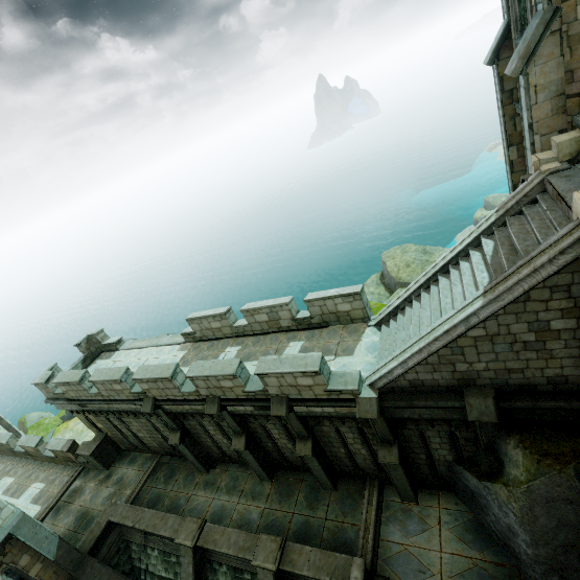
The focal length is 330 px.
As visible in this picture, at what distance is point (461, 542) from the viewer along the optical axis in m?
10.3

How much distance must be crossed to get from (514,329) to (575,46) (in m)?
6.55

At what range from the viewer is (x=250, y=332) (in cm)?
1492

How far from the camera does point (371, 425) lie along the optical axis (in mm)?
10207

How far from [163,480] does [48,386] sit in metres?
7.43

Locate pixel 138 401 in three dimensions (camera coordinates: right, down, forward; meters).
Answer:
(-6.35, 4.64, 14.29)

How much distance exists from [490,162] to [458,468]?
81485mm

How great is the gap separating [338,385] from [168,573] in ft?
36.9

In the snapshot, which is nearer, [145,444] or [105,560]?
[105,560]

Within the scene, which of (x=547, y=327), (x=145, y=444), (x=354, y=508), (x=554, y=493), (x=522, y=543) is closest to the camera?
(x=547, y=327)

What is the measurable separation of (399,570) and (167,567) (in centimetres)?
927

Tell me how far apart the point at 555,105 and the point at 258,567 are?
15.8 metres

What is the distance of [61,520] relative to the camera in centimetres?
1710

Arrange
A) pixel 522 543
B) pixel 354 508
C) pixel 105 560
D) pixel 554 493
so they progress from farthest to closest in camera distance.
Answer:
pixel 105 560 > pixel 354 508 > pixel 522 543 > pixel 554 493

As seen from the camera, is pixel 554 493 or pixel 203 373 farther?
pixel 203 373

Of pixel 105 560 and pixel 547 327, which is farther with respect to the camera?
pixel 105 560

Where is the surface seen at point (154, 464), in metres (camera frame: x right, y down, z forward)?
(-6.92, 8.84, 17.54)

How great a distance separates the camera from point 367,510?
465 inches

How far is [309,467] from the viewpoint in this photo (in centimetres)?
1237

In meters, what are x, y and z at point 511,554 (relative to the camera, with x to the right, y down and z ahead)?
(6.03, 7.15, 9.47)

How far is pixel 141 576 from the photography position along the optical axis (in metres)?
14.6

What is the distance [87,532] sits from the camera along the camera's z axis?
1589 centimetres

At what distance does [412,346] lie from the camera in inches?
349
